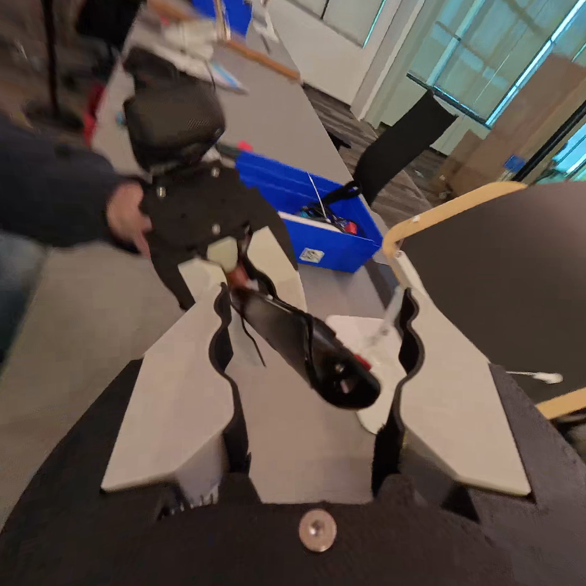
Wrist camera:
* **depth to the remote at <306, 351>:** 125mm
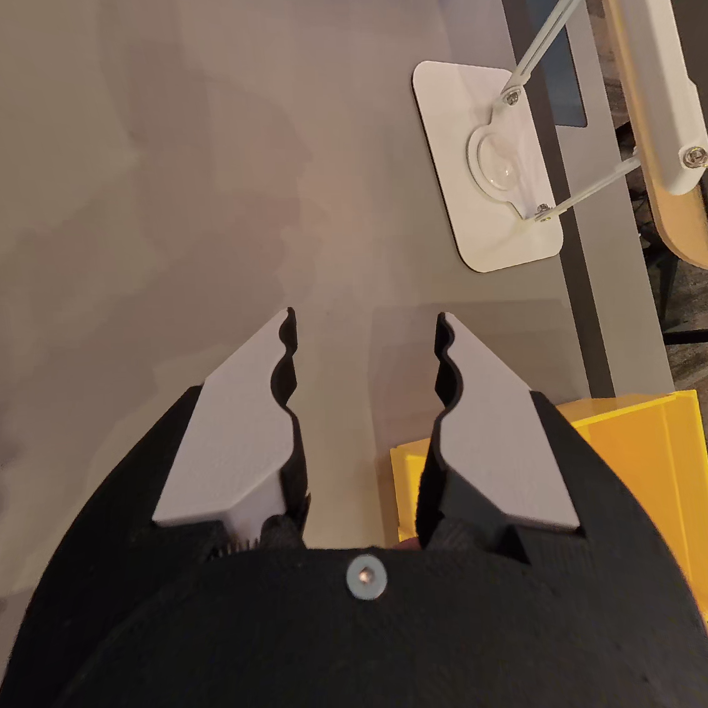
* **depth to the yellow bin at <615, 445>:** 370mm
